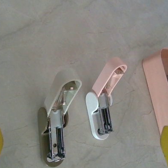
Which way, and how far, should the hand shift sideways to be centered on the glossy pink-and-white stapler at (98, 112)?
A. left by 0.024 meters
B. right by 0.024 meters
B
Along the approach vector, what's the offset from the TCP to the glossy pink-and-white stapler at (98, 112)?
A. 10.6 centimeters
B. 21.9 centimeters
A
